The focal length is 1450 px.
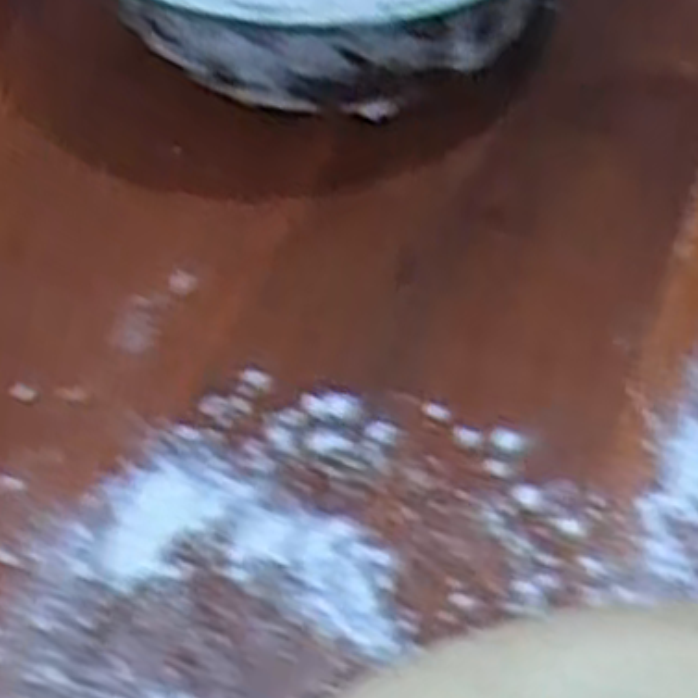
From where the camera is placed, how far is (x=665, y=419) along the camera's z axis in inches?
18.79

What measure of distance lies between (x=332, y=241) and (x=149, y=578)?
0.15 metres

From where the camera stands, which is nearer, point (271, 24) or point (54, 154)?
point (271, 24)

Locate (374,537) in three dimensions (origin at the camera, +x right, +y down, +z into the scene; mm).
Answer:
(8, 60, 459)

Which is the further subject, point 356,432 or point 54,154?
point 54,154

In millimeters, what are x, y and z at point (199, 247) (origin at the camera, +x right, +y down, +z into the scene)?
(-55, -37, 547)

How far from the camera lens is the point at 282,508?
46.7 centimetres

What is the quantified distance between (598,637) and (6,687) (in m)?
0.17

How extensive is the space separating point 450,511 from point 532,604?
4.2 cm

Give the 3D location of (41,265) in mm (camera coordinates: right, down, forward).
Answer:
(-110, -30, 536)

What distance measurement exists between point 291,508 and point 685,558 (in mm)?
126

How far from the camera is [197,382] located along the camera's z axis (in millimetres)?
503

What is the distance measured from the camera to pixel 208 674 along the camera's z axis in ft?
1.42

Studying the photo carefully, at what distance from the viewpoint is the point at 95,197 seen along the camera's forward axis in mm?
556

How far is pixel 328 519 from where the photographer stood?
0.46m

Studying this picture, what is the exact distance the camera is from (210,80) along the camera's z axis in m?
0.56

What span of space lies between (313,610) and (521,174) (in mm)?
202

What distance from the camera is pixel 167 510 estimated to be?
47.0 cm

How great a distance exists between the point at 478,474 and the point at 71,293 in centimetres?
16.4

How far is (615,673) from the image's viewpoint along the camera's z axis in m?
0.40

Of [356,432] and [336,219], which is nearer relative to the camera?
[356,432]
